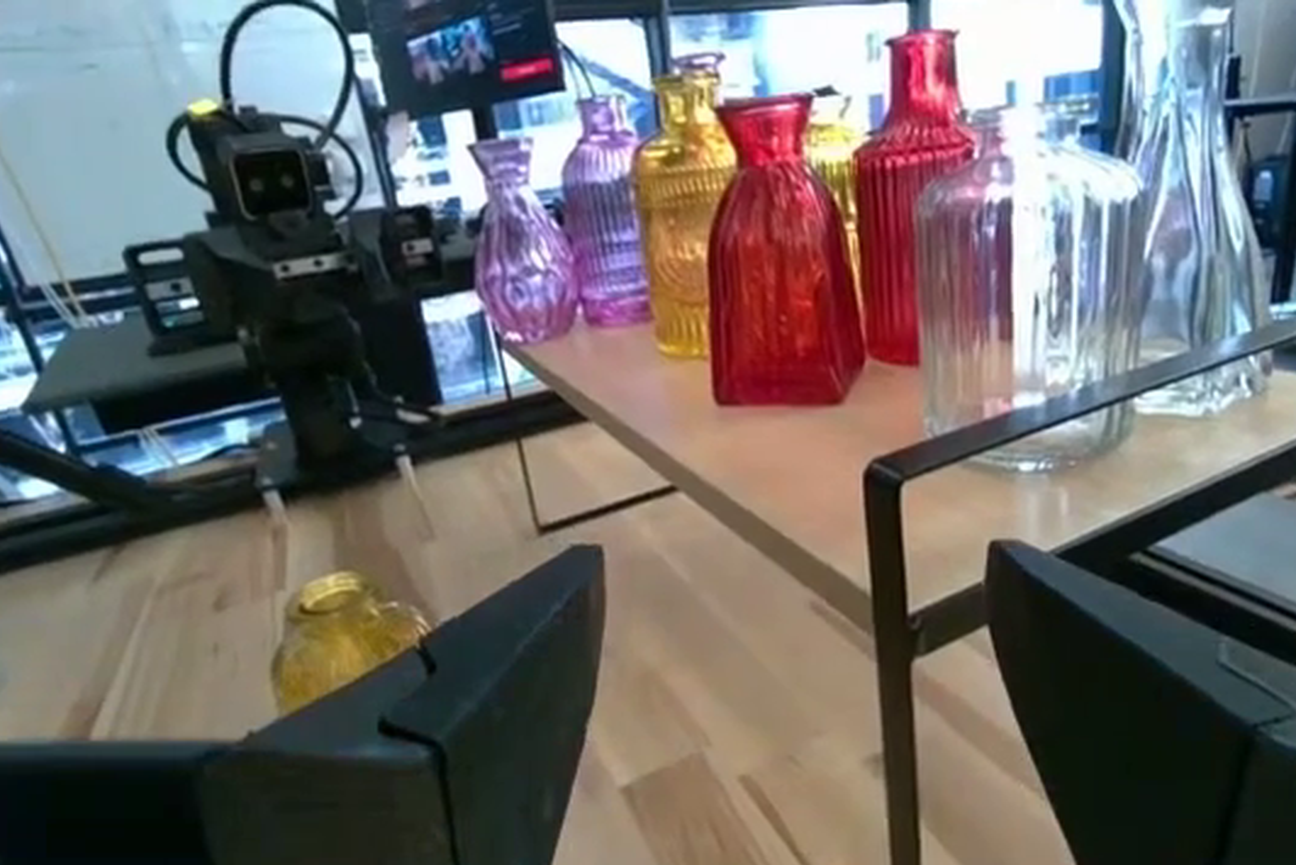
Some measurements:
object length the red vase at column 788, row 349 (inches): 4.3
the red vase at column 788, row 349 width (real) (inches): 2.0
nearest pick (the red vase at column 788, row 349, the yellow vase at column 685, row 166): red vase
